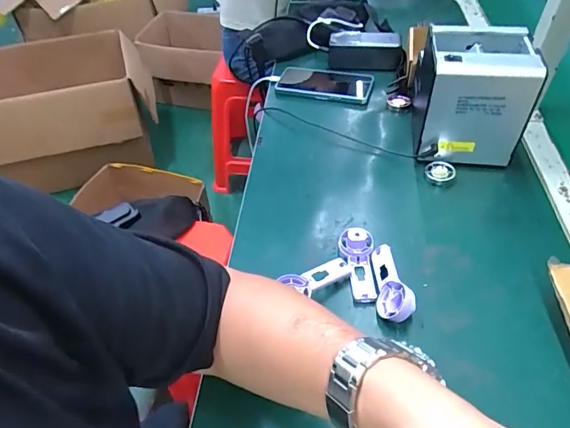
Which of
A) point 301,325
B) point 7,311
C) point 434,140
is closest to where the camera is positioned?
point 7,311

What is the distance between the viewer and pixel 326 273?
0.46 m

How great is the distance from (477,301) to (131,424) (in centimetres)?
36.2

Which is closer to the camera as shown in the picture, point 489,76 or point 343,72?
point 489,76

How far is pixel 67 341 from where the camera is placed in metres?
0.23

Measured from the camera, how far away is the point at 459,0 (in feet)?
3.42

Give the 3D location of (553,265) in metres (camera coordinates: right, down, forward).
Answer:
(0.276, 0.053, 0.436)

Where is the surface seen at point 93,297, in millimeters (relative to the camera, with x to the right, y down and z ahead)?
(-111, 48, 243)

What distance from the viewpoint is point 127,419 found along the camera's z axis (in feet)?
1.00

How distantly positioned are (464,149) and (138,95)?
3.636 feet

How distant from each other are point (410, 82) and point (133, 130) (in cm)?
102.1

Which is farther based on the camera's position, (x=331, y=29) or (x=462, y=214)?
(x=331, y=29)

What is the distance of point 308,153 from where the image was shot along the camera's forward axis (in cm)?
65.4

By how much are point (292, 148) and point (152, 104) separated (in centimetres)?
103.5

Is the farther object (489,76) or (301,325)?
(489,76)

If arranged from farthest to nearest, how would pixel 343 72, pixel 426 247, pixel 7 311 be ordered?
pixel 343 72, pixel 426 247, pixel 7 311

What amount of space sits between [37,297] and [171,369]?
135 millimetres

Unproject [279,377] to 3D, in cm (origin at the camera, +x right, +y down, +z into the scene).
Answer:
(-0.4, 11.3, 29.1)

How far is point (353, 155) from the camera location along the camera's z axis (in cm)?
64.6

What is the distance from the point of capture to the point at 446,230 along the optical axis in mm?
540

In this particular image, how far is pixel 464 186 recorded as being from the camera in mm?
583

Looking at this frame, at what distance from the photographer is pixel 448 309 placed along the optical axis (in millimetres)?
457

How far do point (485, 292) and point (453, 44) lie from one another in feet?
1.14
